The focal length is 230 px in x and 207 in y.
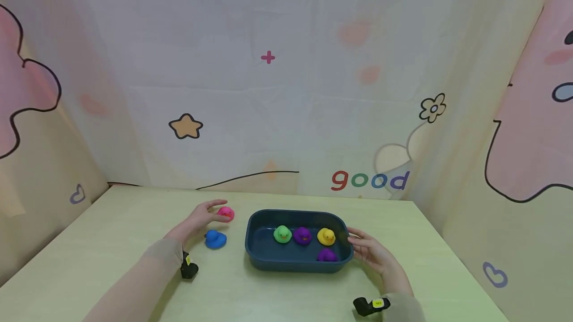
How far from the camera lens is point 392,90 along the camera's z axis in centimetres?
63.0

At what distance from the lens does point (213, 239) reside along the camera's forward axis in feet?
1.83

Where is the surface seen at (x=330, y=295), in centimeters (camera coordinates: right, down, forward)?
(9.8, 30.8, 47.6)

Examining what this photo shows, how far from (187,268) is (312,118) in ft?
1.70

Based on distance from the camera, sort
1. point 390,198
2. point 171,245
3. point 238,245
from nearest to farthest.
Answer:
point 171,245, point 238,245, point 390,198

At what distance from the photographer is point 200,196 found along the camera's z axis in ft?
2.45

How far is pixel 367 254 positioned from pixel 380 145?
35.8cm

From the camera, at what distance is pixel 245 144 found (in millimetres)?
694

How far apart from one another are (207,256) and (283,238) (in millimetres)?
187

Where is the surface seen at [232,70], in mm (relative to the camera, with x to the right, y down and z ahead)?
(-130, -264, 596)

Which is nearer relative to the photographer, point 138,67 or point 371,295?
point 371,295

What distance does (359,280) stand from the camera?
51.2 cm

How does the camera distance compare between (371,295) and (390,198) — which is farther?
(390,198)

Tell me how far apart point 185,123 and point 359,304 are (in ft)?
2.05

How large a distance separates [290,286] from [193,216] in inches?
10.98

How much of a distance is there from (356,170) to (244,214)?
385mm

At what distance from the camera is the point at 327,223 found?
0.64 meters

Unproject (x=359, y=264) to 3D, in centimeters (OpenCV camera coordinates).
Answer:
(18.2, 27.4, 54.9)

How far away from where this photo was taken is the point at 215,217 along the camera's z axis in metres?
0.59

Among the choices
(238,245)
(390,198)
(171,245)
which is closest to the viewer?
(171,245)

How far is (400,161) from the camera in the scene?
0.73m

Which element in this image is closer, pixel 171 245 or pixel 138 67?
pixel 171 245

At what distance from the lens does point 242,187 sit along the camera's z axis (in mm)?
759
